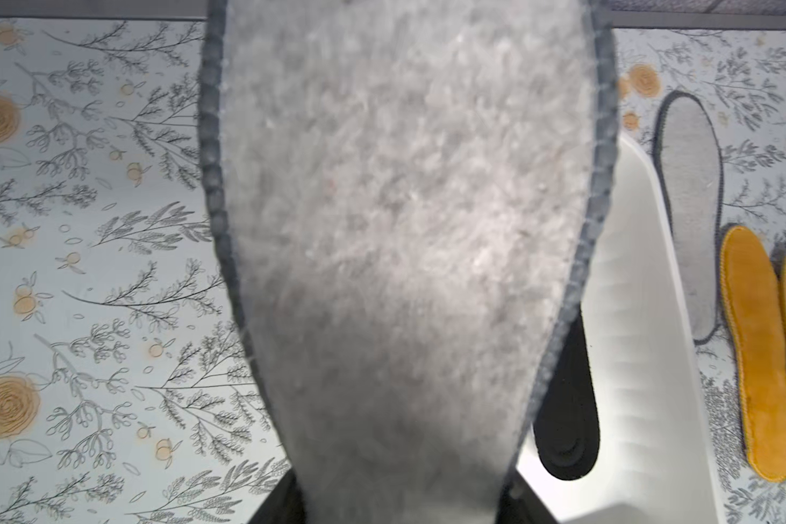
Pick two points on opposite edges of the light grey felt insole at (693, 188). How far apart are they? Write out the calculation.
Physical size ≈ 22.2 cm
Opposite edges: (676, 96), (717, 308)
Apparent size = √((717 - 676)² + (308 - 96)²) = 216 px
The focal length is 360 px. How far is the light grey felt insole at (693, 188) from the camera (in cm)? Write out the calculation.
Depth = focal length · physical size / apparent size = 360 · 22.2 / 216 = 37.0 cm
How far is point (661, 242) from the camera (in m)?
0.292
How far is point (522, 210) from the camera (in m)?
0.062
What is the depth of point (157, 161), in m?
0.296
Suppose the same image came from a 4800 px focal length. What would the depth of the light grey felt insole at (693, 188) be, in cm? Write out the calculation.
Depth = focal length · physical size / apparent size = 4800 · 22.2 / 216 = 493.3 cm
